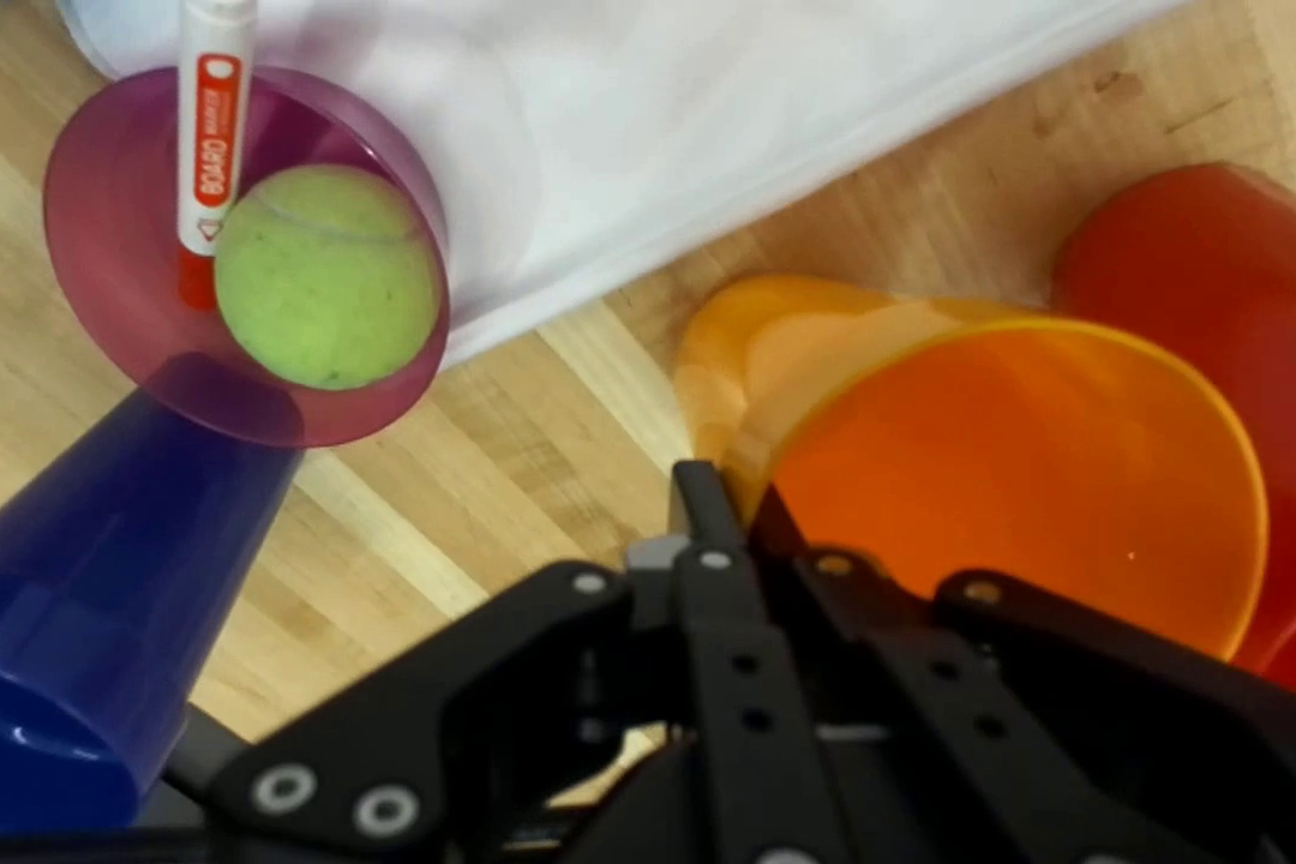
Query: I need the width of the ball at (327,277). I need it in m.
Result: It's about 0.060 m across.
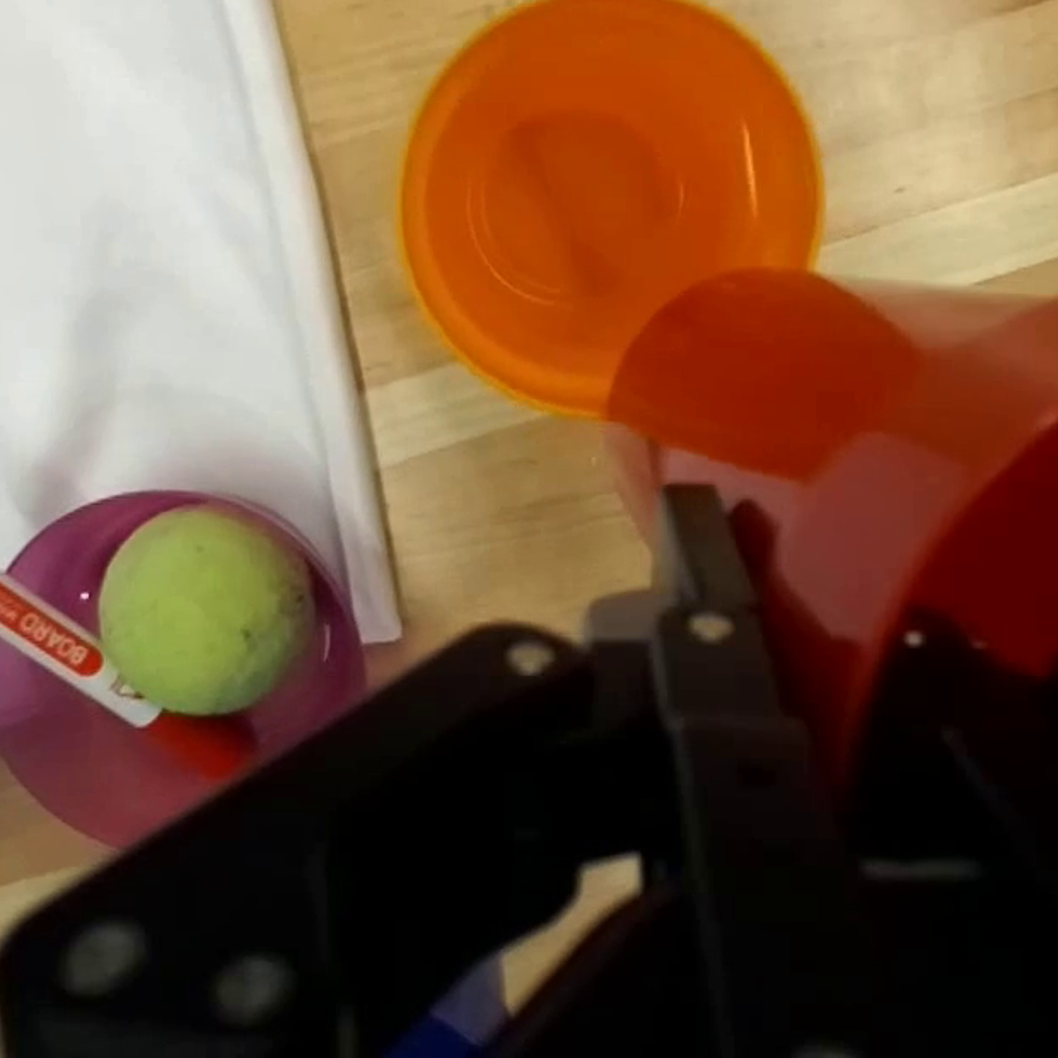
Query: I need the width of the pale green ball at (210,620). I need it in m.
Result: It's about 0.061 m across.
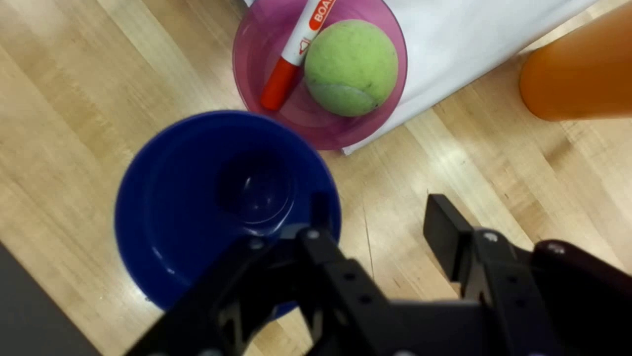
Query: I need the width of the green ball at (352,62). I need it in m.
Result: It's about 0.062 m across.
